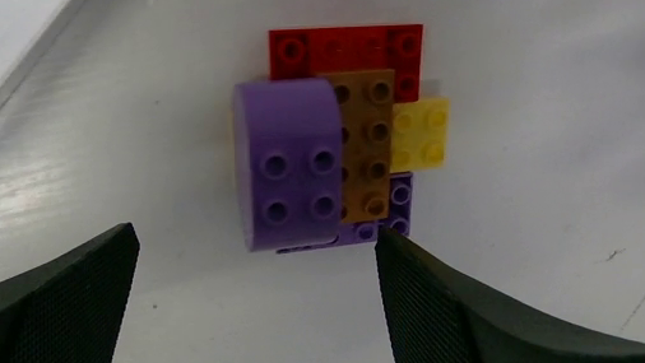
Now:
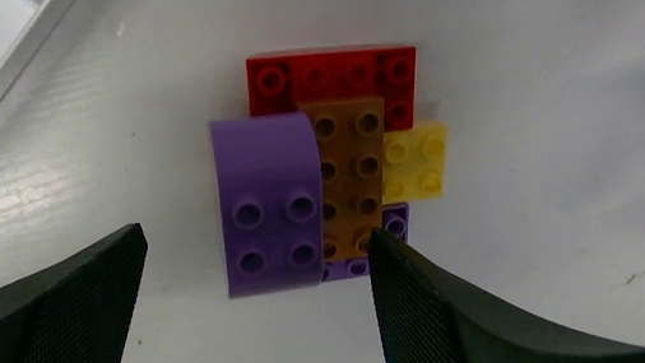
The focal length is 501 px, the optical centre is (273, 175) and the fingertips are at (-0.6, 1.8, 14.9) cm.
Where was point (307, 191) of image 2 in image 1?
[329, 146]
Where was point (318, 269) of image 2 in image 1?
[336, 223]
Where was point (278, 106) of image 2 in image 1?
[297, 73]
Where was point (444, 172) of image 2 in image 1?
[446, 143]
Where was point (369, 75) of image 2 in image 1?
[380, 49]
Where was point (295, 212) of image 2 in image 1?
[317, 165]
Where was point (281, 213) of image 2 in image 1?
[306, 165]
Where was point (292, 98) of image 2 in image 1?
[310, 68]
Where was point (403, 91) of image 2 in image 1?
[411, 64]
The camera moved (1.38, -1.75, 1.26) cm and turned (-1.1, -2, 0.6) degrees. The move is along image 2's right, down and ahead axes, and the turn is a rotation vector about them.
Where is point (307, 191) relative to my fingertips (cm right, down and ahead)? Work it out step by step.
In image 1: (329, 146)
Lens distortion: small
Without the rotation = (329, 146) rotated by (1.1, 2, -0.6) degrees = (347, 136)
Shift in y = 136 − 191 = -55 px
Pixels from centre = 136 − 175 = -39 px
Depth = (focal length × move down − pixels from centre × move ahead) ÷ shift = (501 × (-1.75) − (-39) × 1.26) ÷ (-55) = (-876.75 − (-49.14)) ÷ (-55) = -827.61 ÷ (-55) = 15.0 cm
Right of the camera = (x − centre x) × depth ÷ focal length = (307 − 273) × 15.0 ÷ 501 = 1.0 cm
Down from the camera = (y − centre y) × depth ÷ focal length = (191 − 175) × 15.0 ÷ 501 = 0.5 cm
Offset = (right, down, depth) − fingertips = (1.0, 0.5, 15.0) − (-0.6, 1.8, 14.9) = (1.6, -1.3, 0.1) cm
Between the fingers? maybe
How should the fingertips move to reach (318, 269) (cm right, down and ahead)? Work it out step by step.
In image 1: (336, 223)
Lens distortion: small
Without the rotation = (336, 223) rotated by (1.1, 2, -0.6) degrees = (354, 213)
Shift in y = 213 − 269 = -56 px
Pixels from centre = 213 − 175 = 38 px
Depth = (focal length × move down − pixels from centre × move ahead) ÷ shift = (501 × (-1.75) − 38 × 1.26) ÷ (-56) = (-876.75 − 47.88) ÷ (-56) = -924.63 ÷ (-56) = 16.5 cm
Right of the camera = (x − centre x) × depth ÷ focal length = (318 − 273) × 16.5 ÷ 501 = 1.5 cm
Down from the camera = (y − centre y) × depth ÷ focal length = (269 − 175) × 16.5 ÷ 501 = 3.1 cm
Offset = (right, down, depth) − fingertips = (1.5, 3.1, 16.5) − (-0.6, 1.8, 14.9) = (2.1, 1.3, 1.6) cm
Between the fingers? no
